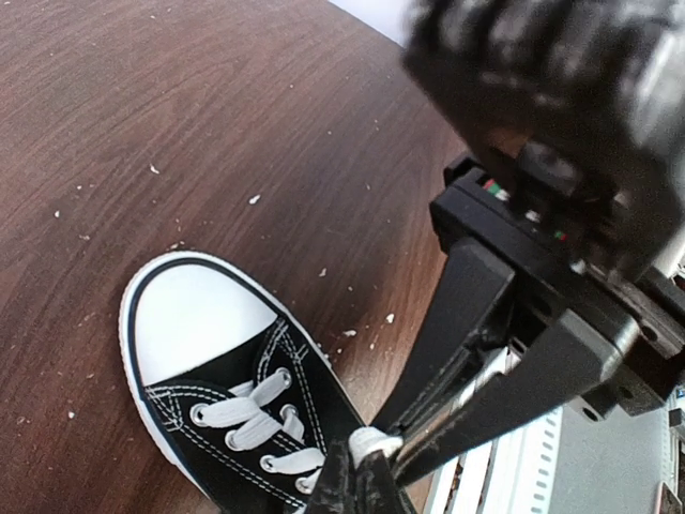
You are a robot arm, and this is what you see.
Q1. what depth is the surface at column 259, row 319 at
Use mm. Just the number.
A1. 157

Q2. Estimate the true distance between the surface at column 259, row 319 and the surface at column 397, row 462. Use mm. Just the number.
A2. 91

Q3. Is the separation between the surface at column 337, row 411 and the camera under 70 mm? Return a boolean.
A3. false

